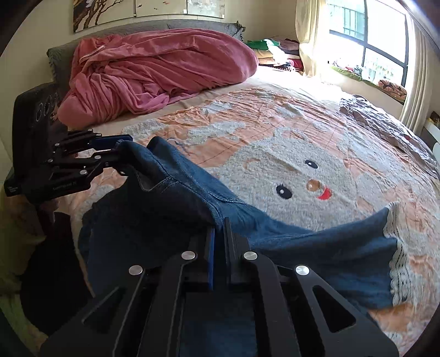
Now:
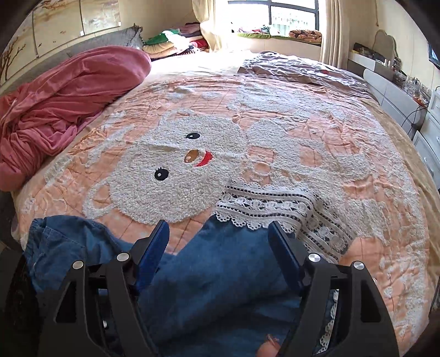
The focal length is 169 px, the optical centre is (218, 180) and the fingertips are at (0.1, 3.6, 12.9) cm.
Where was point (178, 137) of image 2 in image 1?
[298, 159]
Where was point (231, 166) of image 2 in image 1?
[346, 211]
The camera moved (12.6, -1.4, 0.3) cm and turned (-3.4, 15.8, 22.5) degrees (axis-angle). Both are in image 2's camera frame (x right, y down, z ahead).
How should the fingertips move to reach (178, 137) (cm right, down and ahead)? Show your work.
In image 1: (298, 159)
Lens distortion: too large to triangulate
Depth ≈ 34.4 cm
Right of the camera ≈ -8.5 cm
Down from the camera ≈ -9.1 cm
From the fingertips = (right, down, depth) - fingertips = (-8.5, -9.1, 34.4) - (0.1, 3.6, 12.9) = (-8.6, -12.7, 21.5) cm
Is that point where the fingertips would close? no
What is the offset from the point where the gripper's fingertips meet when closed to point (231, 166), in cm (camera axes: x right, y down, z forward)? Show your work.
In image 1: (346, 211)
Lens distortion: too large to triangulate
Depth ≈ 26.7 cm
Right of the camera = (x - centre x) * depth / focal length = (231 - 218) * 26.7 / 169 = 2.1 cm
Down from the camera = (y - centre y) * depth / focal length = (166 - 180) * 26.7 / 169 = -2.2 cm
From the fingertips = (right, down, depth) - fingertips = (2.1, -2.2, 26.7) - (0.1, 3.6, 12.9) = (2.0, -5.8, 13.8) cm
Is that point where the fingertips would close? no
